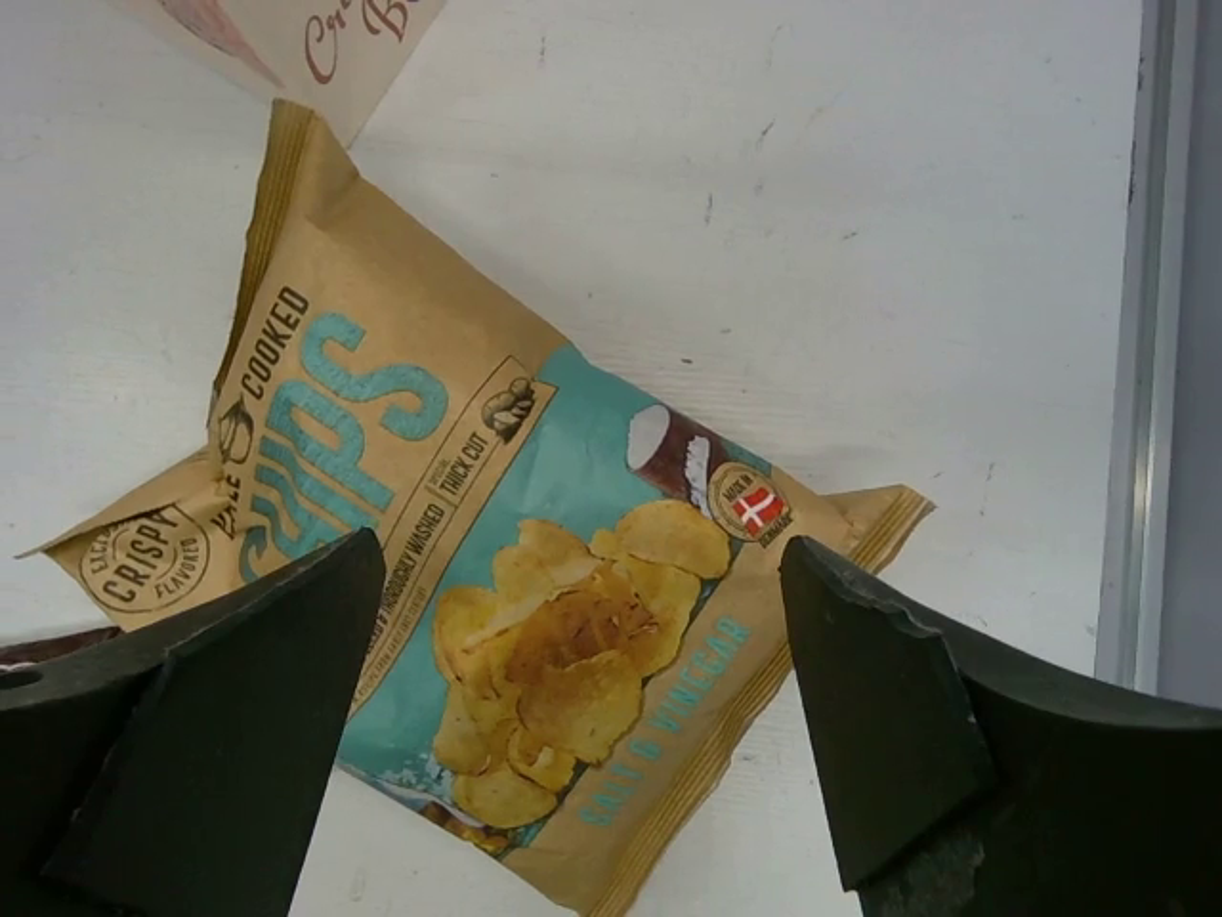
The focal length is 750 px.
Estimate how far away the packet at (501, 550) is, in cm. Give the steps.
True size ≈ 22.6 cm
Endpoints: (219, 373), (759, 712)
Size in the image = √((759 - 219)² + (712 - 373)²) = 638 px
Distance = focal length · true size / size in the image = 750 · 22.6 / 638 = 26.6 cm
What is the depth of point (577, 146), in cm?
33.2
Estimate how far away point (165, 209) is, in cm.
33.1
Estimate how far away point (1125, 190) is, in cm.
33.1
